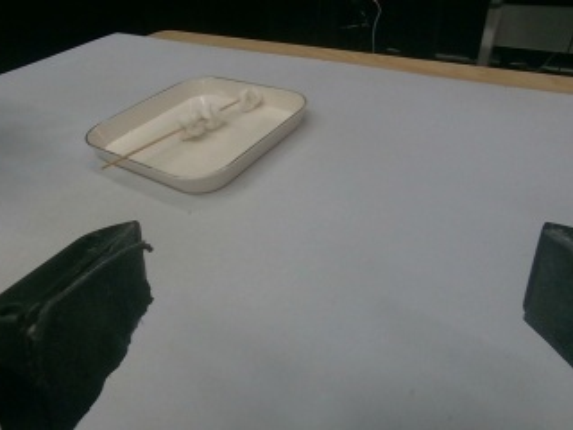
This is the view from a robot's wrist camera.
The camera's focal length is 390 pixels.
In terms of depth, which comes first from the camera: the spot at 319,260 or the tray located at 212,183?
The spot at 319,260.
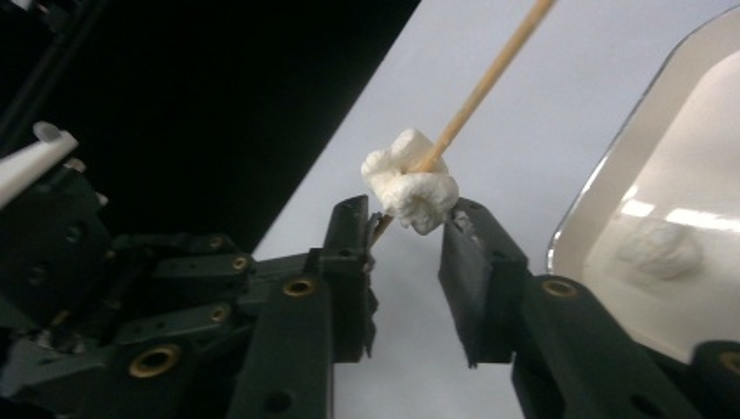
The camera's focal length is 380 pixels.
In terms of depth, which comes first from the camera: the marshmallow located at 411,185 or the spot at 646,222?
The marshmallow located at 411,185.
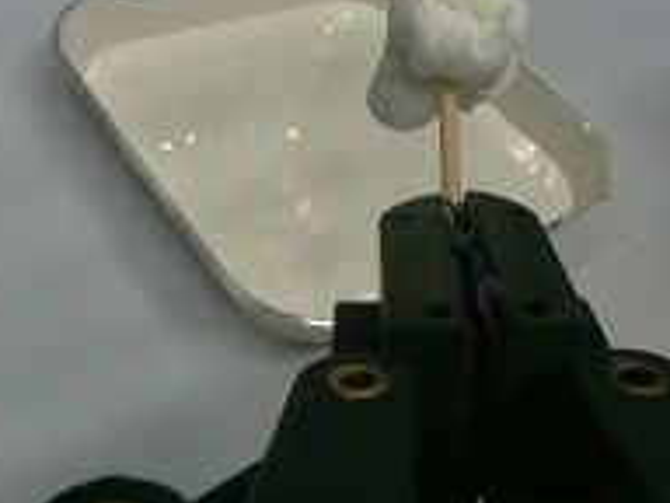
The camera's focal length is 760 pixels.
In terms of depth, which comes first from the camera: the spot at 8,113 or the spot at 657,441?
The spot at 657,441.
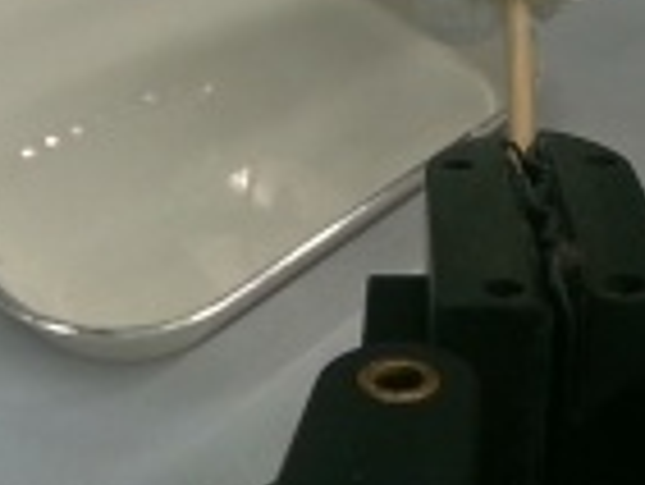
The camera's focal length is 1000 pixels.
In terms of depth, which comes first from the camera: the spot at 194,317 or the spot at 317,171?
The spot at 194,317.
